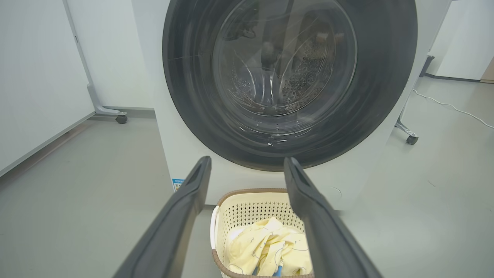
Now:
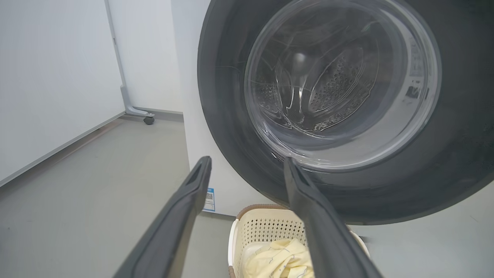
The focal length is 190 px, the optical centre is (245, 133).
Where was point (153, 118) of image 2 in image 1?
[125, 116]
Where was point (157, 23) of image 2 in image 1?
[121, 17]
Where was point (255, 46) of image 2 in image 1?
[220, 37]
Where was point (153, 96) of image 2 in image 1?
[124, 93]
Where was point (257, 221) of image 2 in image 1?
[238, 206]
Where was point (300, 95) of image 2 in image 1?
[271, 84]
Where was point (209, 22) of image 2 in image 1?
[172, 14]
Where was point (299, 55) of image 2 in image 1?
[267, 44]
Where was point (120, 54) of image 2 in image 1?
[84, 51]
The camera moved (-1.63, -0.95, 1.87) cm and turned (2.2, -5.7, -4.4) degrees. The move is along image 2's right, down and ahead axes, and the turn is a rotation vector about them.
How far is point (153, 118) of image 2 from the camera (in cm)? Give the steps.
In image 1: (125, 116)
Lens distortion: small
With the camera's turn undone = (125, 116) rotated by (-2.2, 5.7, 4.4) degrees = (152, 116)
Shift in y = 116 - 118 = -2 px, too small to triangulate
Estimated depth ≈ 119.5 cm
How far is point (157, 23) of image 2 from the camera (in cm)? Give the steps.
In image 1: (121, 17)
Lens distortion: small
With the camera's turn undone = (121, 17) rotated by (-2.2, 5.7, 4.4) degrees = (157, 25)
Shift in y = 25 - 23 = 2 px, too small to triangulate
Estimated depth ≈ 93.3 cm
